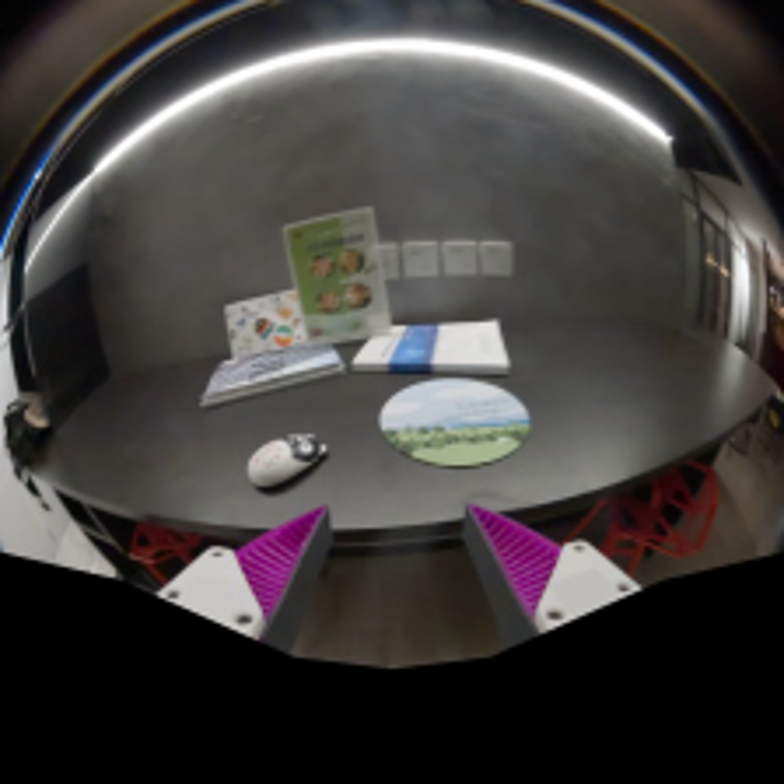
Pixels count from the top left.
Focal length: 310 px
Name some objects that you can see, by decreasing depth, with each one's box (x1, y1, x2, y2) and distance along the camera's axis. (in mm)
- white wall socket: [441, 242, 480, 276], 726 mm
- white wall socket: [480, 242, 514, 276], 725 mm
- white wall socket: [402, 242, 441, 276], 723 mm
- white wall socket: [378, 245, 399, 280], 716 mm
- white and blue book: [354, 318, 511, 374], 618 mm
- oval landscape mouse pad: [382, 378, 528, 469], 426 mm
- white computer mouse: [248, 434, 326, 486], 334 mm

